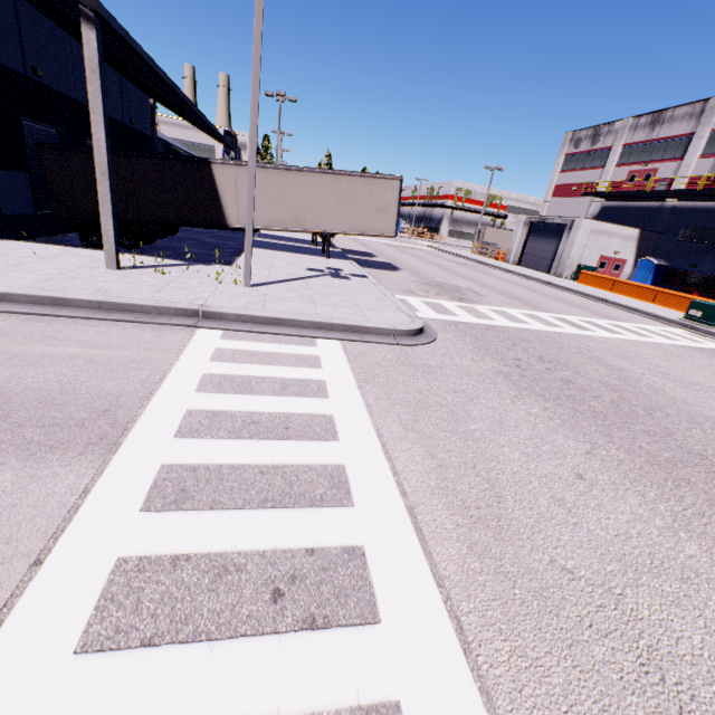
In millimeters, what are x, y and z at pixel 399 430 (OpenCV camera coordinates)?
(569, 993, 4852)

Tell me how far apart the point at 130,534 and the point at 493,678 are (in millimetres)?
2803

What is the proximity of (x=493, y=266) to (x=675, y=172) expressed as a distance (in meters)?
16.2

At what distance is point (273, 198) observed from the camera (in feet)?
54.3

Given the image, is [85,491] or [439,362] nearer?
[85,491]

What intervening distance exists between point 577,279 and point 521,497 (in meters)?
31.9

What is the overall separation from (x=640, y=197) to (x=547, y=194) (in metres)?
13.1

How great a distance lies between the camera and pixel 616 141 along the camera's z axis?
35.5m

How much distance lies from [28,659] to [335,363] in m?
5.08

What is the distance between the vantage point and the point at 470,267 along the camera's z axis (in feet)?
97.4

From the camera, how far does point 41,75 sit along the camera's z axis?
14500mm

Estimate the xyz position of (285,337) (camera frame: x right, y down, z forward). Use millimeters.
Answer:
(-1501, -407, 7449)

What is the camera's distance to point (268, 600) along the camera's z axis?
2.53m

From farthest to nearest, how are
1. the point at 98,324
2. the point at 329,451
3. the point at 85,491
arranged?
the point at 98,324 > the point at 329,451 > the point at 85,491

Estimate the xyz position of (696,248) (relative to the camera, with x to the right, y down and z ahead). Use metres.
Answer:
(26.67, -8.57, 28.12)

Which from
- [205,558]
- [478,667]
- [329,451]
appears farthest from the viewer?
[329,451]

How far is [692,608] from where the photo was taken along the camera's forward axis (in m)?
3.02

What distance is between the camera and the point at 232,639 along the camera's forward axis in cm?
227

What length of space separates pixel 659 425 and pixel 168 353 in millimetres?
8619

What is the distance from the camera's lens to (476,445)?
4820mm

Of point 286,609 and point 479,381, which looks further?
point 479,381

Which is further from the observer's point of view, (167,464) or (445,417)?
(445,417)

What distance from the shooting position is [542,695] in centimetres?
226
